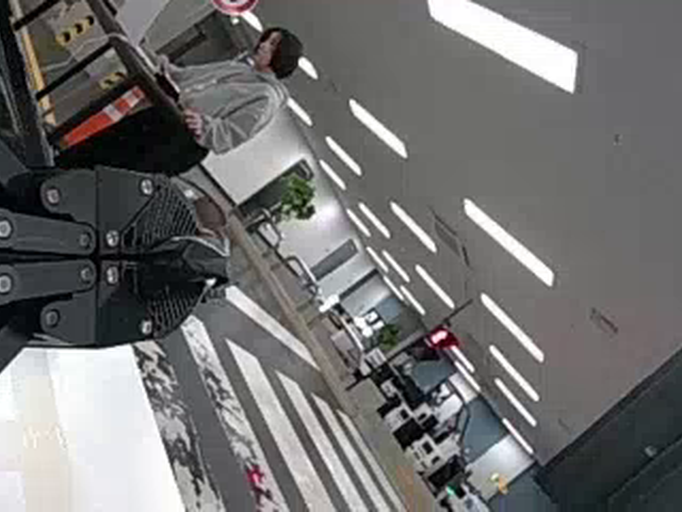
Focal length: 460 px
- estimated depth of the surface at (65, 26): 6.41 m.
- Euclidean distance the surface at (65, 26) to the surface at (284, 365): 5.59 m.
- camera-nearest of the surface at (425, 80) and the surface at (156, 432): The surface at (156, 432).
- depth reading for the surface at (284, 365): 5.14 m.
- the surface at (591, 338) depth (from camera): 4.43 m.
